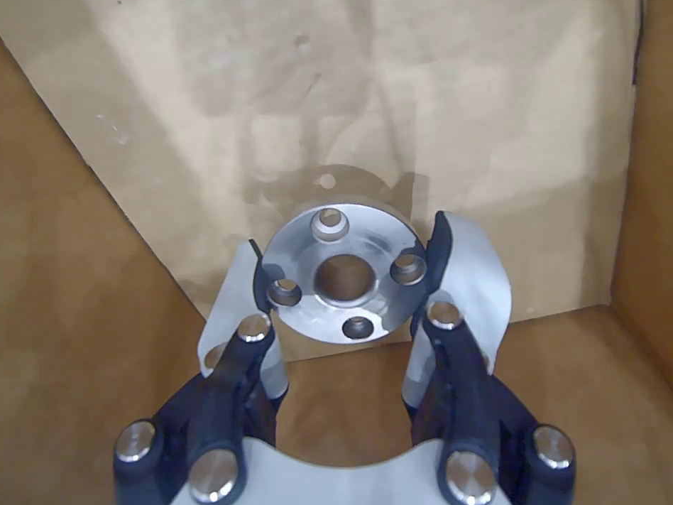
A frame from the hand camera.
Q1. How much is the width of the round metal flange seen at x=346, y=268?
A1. 53 mm

